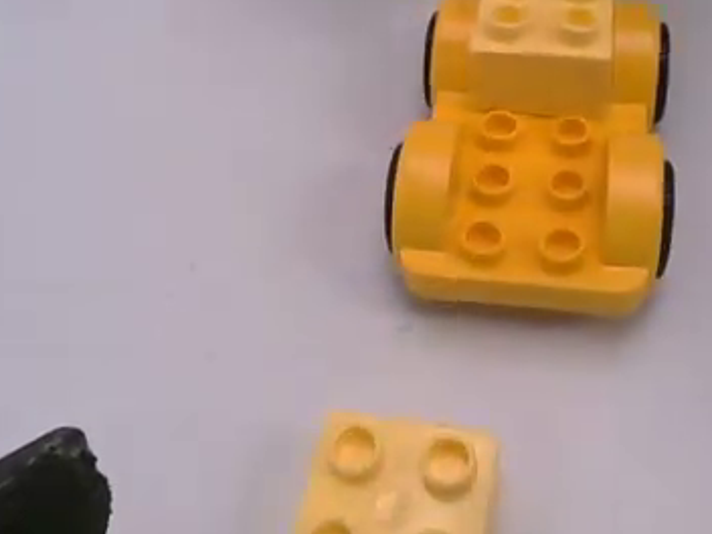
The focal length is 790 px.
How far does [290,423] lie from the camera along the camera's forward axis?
17.2cm

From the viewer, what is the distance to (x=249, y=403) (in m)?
0.18

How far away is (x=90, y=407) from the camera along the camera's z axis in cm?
18.2

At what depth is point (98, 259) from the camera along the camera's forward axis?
205 mm

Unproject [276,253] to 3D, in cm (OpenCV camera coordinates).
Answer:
(-1.9, -0.4, 19.8)

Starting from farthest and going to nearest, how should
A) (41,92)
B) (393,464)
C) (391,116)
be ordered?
1. (41,92)
2. (391,116)
3. (393,464)

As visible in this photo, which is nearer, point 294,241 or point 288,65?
point 294,241

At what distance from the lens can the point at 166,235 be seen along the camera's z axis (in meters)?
0.21

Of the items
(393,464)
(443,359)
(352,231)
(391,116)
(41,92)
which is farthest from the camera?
(41,92)

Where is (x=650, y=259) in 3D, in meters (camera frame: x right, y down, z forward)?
(0.059, -0.001, 0.154)

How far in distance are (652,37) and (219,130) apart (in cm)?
12.0

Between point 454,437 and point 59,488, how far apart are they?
0.220 feet

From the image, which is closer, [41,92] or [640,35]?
[640,35]

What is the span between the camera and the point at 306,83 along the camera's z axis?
0.23 metres

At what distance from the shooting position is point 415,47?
0.771ft

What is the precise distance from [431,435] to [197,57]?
6.04 inches

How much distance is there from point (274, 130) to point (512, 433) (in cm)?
10.9

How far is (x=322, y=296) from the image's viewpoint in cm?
18.9

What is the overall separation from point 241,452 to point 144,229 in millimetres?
68

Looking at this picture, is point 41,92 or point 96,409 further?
point 41,92

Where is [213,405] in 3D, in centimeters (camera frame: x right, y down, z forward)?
(-2.9, 2.9, 17.7)

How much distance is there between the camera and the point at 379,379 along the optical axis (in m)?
0.17

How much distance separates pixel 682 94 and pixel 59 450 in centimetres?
18.1
